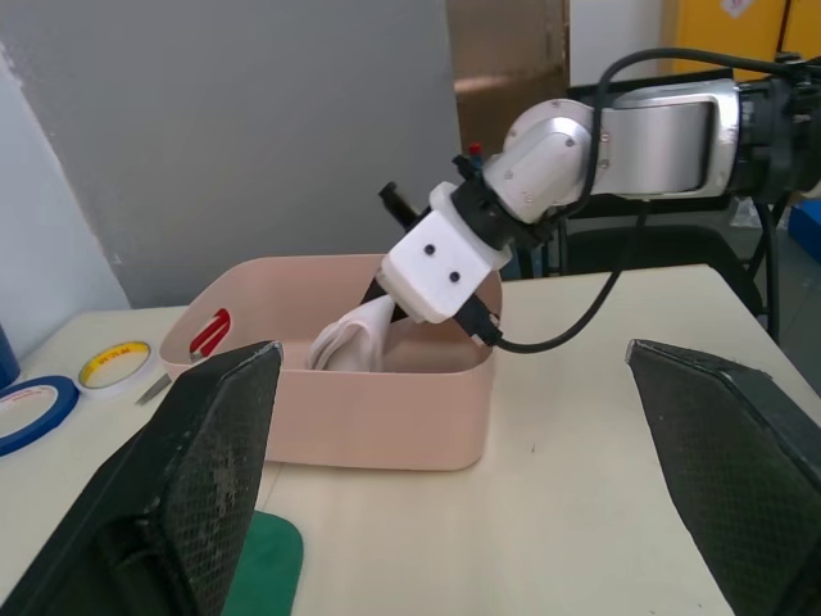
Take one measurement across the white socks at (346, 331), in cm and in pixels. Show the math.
Real size ~ 4.4 cm
Endpoints: (325, 327), (385, 339)
Size in the image = sqrt((385 - 325)**2 + (339 - 327)**2) = 61 px
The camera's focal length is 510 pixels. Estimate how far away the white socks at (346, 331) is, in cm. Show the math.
Distance = focal length * real size / size in the image = 510 * 4.4 / 61 = 36.8 cm
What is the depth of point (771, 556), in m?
0.063
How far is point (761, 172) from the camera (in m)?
0.256
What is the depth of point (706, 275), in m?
0.526
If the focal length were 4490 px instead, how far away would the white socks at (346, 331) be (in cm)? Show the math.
Distance = focal length * real size / size in the image = 4490 * 4.4 / 61 = 323.9 cm
